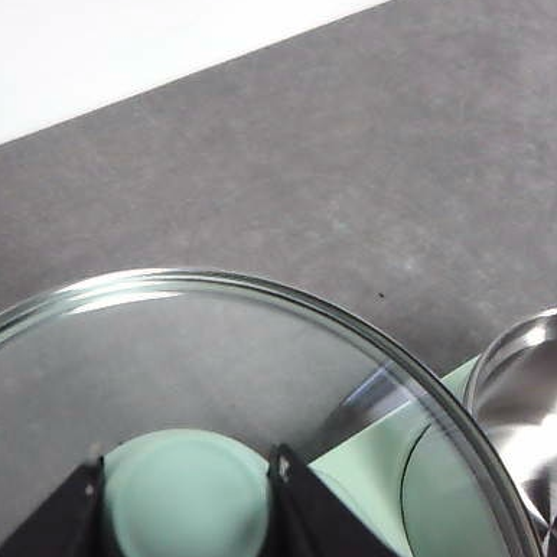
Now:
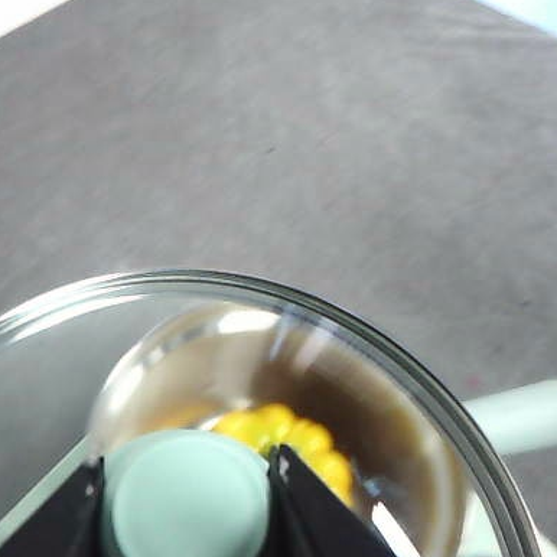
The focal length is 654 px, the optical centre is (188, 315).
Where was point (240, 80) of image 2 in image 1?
[540, 109]
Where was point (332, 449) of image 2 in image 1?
out of view
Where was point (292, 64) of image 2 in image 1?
out of view
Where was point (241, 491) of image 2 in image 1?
moved
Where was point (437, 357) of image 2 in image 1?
out of view
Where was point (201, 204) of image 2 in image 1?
[493, 221]
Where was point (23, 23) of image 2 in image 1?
[329, 22]
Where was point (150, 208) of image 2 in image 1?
[442, 215]
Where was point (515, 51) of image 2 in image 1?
out of view
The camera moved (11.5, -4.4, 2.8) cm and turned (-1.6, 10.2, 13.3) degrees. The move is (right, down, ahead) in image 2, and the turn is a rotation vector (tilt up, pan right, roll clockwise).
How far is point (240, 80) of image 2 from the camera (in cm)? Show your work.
Match in image 1: (540, 109)
Lens distortion: small
Without the rotation = (540, 109) rotated by (1.6, -10.2, -13.3) degrees = (352, 45)
Disparity in x = 352 - 240 = 112 px
Pixels from centre = 352 - 188 = 164 px
Depth = (focal length · move right - pixels from centre · move ahead) / disparity = (654 · 11.5 - 164 · 2.8) / 112 = (7521 - 459.2) / 112 = 7061.8 / 112 = 63.1 cm
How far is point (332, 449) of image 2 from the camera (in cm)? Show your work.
Match in image 1: out of view, so can't triangulate
Depth ≈ 16.8 cm
